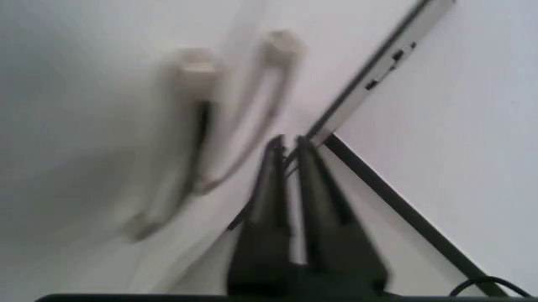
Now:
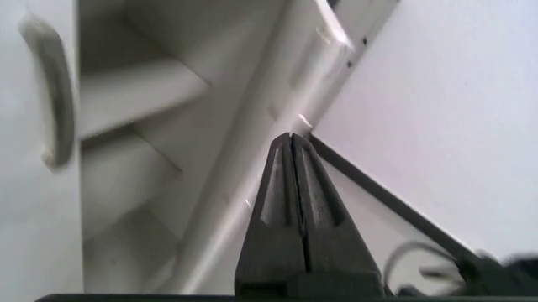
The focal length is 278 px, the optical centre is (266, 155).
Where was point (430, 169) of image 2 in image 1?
[456, 185]
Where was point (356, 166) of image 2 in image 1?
[375, 173]
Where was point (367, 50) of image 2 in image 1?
[409, 51]
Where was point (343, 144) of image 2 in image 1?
[365, 149]
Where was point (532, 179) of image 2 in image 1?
out of view
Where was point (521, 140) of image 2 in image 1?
out of view
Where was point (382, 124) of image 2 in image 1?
[412, 133]
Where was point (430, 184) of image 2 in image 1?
[453, 200]
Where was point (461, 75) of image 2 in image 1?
[510, 91]
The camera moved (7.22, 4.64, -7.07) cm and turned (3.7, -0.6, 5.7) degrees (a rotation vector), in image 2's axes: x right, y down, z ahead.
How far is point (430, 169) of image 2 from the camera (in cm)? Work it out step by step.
Same point in image 1: (456, 185)
Lens distortion: small
Corrected for the turn = (456, 185) rotated by (-3.7, 0.6, -5.7) degrees = (465, 184)
Parallax in x = 465 − 430 = 35 px
Pixels from centre = 465 − 266 = 199 px
Depth = (focal length × move right − pixels from centre × move ahead) / parallax = (278 × 7.22 − 199 × (-7.07)) / 35 = (2007.16 − (-1406.93)) / 35 = 3414.09 / 35 = 97.5 cm
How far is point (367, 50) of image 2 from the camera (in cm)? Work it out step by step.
Same point in image 1: (409, 51)
Lens distortion: small
Corrected for the turn = (409, 51) rotated by (-3.7, 0.6, -5.7) degrees = (399, 57)
Parallax in x = 399 − 367 = 32 px
Pixels from centre = 399 − 266 = 133 px
Depth = (focal length × move right − pixels from centre × move ahead) / parallax = (278 × 7.22 − 133 × (-7.07)) / 32 = (2007.16 − (-940.31)) / 32 = 2947.47 / 32 = 92.1 cm
